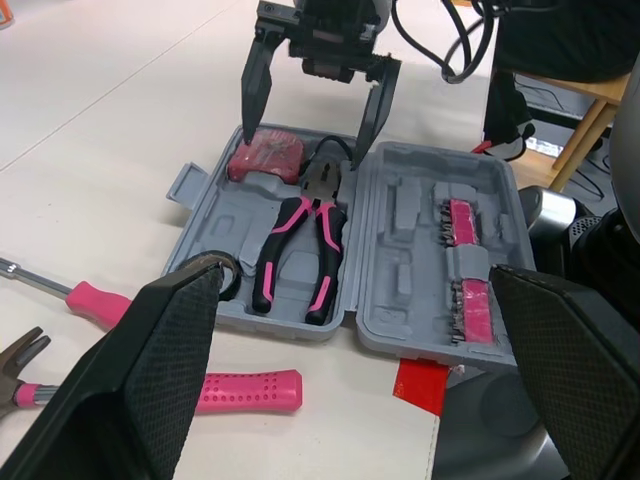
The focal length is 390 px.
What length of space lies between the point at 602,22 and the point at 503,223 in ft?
2.715

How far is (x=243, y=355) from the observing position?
0.241m

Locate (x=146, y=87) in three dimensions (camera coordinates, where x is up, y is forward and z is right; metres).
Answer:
(0.170, 0.441, -0.199)

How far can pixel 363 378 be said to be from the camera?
23.5 centimetres

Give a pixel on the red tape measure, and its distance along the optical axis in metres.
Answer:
[267,156], 0.340 metres

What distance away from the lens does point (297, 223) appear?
0.296m

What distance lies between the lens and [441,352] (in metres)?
0.230

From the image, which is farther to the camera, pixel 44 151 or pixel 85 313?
pixel 44 151

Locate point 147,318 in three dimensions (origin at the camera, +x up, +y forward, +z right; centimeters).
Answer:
(-1.4, 6.7, -3.0)

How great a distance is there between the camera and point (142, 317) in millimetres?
68

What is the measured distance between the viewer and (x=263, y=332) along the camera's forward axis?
0.824 feet

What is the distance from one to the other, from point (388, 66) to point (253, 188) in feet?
0.460

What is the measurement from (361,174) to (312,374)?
17.5 centimetres

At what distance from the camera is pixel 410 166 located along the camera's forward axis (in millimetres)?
351

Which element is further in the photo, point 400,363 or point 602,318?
point 400,363

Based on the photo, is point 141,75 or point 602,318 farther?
point 141,75

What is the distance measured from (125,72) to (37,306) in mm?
319

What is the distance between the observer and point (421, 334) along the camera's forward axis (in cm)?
24.8
